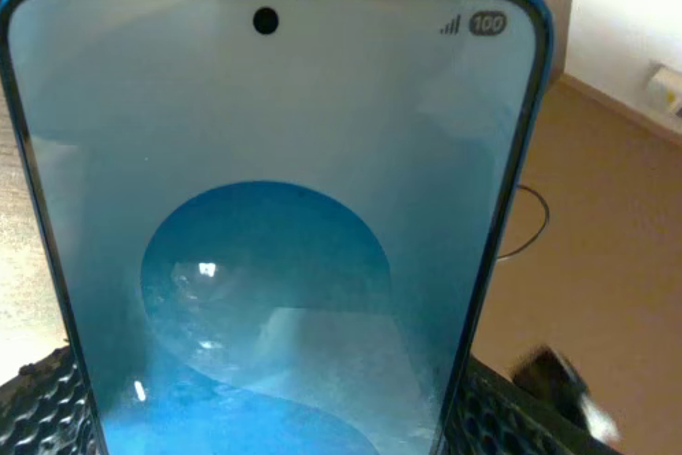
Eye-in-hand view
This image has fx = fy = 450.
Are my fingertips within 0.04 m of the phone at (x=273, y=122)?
no
